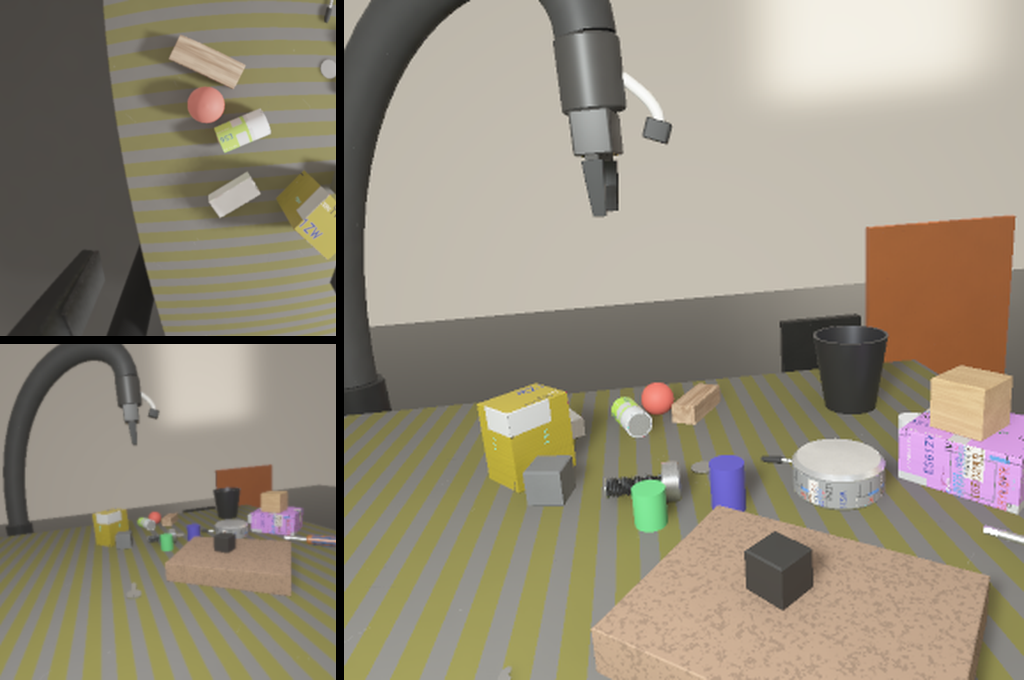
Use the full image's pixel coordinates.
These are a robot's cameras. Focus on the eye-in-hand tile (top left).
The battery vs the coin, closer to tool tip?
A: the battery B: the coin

A: the battery

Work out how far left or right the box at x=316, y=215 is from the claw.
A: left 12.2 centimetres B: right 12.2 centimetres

B: right 12.2 centimetres

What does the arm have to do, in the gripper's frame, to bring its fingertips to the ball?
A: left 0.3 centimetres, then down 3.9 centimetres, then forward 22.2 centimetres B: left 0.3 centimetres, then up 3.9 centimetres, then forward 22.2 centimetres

B: left 0.3 centimetres, then up 3.9 centimetres, then forward 22.2 centimetres

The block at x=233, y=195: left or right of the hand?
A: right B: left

A: right

